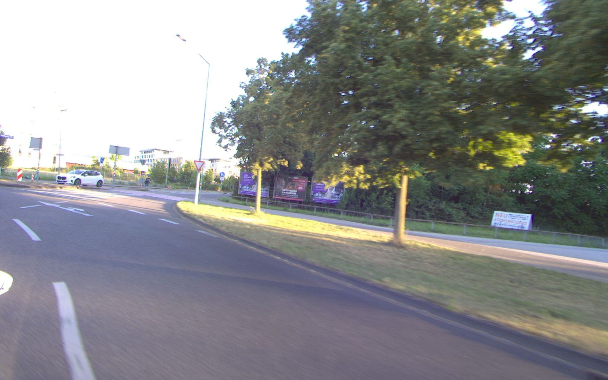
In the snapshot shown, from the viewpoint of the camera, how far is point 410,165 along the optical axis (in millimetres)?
8362

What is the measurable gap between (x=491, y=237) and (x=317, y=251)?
1863cm

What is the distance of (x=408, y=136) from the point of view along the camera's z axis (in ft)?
26.5

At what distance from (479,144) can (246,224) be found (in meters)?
9.49

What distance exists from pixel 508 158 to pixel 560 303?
4639mm

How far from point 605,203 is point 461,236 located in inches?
986

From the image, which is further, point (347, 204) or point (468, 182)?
point (347, 204)

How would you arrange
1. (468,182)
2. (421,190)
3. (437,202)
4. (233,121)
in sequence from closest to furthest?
(468,182), (233,121), (421,190), (437,202)

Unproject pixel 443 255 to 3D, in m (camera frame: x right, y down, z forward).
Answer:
(5.09, 2.02, 11.55)

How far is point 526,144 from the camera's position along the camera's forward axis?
10.6 meters

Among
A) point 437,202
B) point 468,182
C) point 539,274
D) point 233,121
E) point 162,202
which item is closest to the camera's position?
point 468,182

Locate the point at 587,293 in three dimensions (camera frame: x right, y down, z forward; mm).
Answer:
(7137, 2304, 7911)

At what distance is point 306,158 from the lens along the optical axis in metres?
34.0

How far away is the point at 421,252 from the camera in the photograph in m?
11.7

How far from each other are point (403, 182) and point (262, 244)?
6.63m

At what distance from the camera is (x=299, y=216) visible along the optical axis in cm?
2264

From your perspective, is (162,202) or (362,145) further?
(162,202)

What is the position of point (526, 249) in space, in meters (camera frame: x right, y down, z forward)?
(11.65, 2.58, 16.50)

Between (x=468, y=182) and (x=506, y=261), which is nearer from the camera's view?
(x=468, y=182)

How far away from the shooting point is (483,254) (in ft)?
42.2

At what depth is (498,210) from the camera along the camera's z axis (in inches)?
1317

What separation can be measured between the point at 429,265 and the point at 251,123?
11.3 meters

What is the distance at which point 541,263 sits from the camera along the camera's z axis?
40.0 ft
